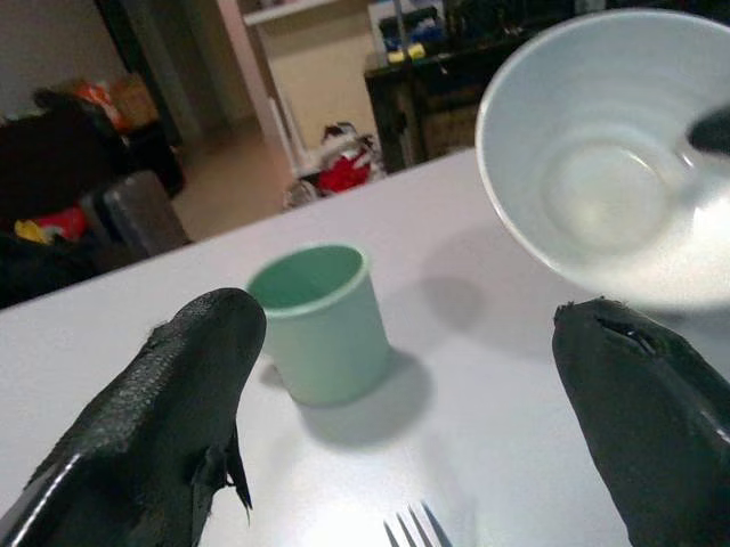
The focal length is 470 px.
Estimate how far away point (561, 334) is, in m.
0.096
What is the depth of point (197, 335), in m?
0.075
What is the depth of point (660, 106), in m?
0.261
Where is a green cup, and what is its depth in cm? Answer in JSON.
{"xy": [319, 319], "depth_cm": 25.9}
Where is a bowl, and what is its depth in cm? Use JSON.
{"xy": [615, 158], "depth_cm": 27.6}
